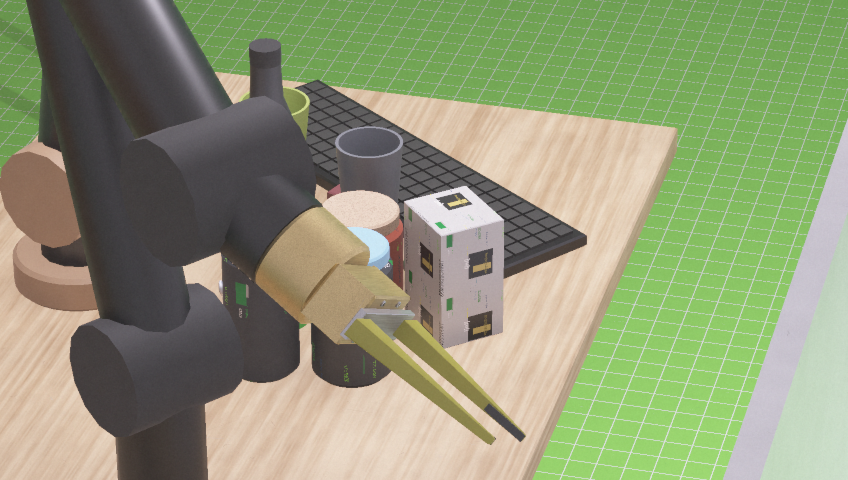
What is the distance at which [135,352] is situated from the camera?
2.478 meters

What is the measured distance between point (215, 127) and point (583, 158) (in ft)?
3.474

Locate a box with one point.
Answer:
(454,266)

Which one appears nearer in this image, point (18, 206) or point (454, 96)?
point (18, 206)

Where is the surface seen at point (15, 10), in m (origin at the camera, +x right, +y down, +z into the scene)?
(-0.645, -0.362, 4.996)

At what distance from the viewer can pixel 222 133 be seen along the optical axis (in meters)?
2.218

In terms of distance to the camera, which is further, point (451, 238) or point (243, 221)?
point (451, 238)

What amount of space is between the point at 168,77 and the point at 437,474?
0.598m

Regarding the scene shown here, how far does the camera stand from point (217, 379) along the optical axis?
2525mm

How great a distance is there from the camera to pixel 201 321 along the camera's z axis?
8.251 ft

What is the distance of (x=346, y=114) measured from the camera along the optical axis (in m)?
3.285

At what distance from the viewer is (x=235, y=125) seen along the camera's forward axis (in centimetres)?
222.6

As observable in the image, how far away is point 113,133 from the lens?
2.452 m

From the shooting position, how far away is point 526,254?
3.035 m

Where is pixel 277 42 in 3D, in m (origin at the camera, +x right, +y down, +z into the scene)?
(-0.136, -0.184, 2.945)

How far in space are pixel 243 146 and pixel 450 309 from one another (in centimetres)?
70.6

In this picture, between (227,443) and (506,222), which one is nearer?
(227,443)

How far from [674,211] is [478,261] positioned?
61.60 inches
